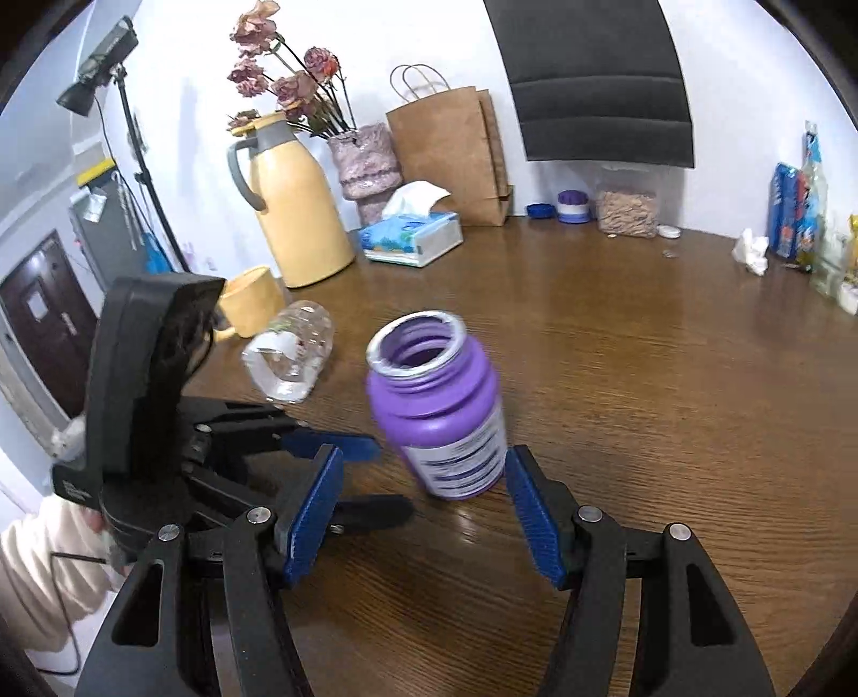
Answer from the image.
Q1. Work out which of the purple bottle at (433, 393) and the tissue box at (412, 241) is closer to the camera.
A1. The purple bottle.

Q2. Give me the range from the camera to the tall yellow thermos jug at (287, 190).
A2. Approx. 42.8 cm.

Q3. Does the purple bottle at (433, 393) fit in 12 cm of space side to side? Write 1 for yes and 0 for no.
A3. 1

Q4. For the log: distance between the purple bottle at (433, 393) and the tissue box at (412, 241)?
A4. Approx. 34.6 cm.

